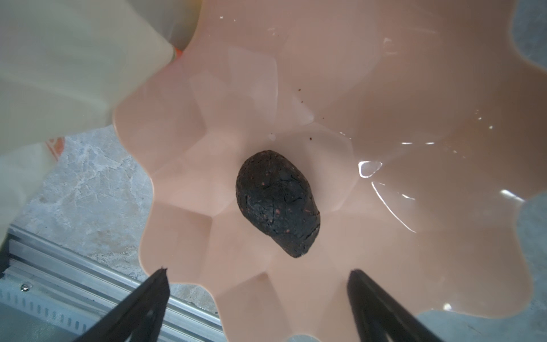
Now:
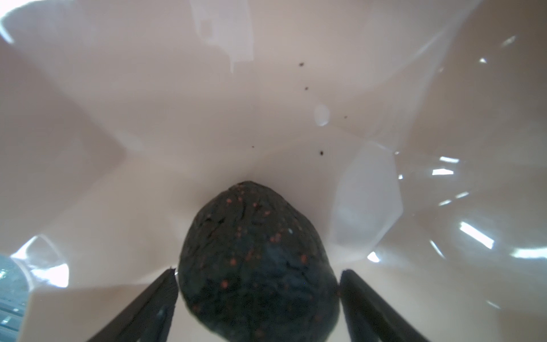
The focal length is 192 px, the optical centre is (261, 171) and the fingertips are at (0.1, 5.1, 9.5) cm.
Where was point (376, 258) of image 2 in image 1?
[345, 208]
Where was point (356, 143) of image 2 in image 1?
[329, 133]
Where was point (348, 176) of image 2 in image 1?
[326, 153]
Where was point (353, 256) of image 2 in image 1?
[332, 208]
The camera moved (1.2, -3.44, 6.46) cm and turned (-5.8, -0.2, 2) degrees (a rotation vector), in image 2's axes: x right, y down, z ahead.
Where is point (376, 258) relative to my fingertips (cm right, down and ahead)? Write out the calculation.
Match in image 1: (345, 208)
Lens distortion: small
Corrected for the turn = (345, 208) rotated by (5.8, 0.2, -2) degrees = (346, 185)
Disparity in y = 185 - 258 = -73 px
Pixels from centre = 185 - 171 = 14 px
Depth = (focal length · move down - pixels from centre · move ahead) / disparity = (192 · (-3.44) - 14 · 6.46) / (-73) = (-660.48 - 90.44) / (-73) = -750.92 / (-73) = 10.3 cm
Right of the camera ≈ 6.2 cm
Down from the camera ≈ 4.4 cm
Offset = (right, down, depth) - fingertips = (6.2, 4.4, 10.3) - (0.1, 5.1, 9.5) = (6.1, -0.7, 0.8) cm
Would the fingertips close on that exact spot? no
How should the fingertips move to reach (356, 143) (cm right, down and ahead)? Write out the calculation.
Match in image 1: (329, 133)
Lens distortion: small
Corrected for the turn = (329, 133) rotated by (5.8, 0.2, -2) degrees = (330, 110)
Disparity in y = 110 - 143 = -33 px
Pixels from centre = 110 - 171 = -61 px
Depth = (focal length · move down - pixels from centre · move ahead) / disparity = (192 · (-3.44) - (-61) · 6.46) / (-33) = (-660.48 - (-394.06)) / (-33) = -266.42 / (-33) = 8.1 cm
Right of the camera = (x - centre x) · depth / focal length = (356 - 261) · 8.1 / 192 = 4.0 cm
Down from the camera = (y - centre y) · depth / focal length = (143 - 171) · 8.1 / 192 = -1.2 cm
Offset = (right, down, depth) - fingertips = (4.0, -1.2, 8.1) - (0.1, 5.1, 9.5) = (3.9, -6.3, -1.4) cm
Would the fingertips close on that exact spot? no
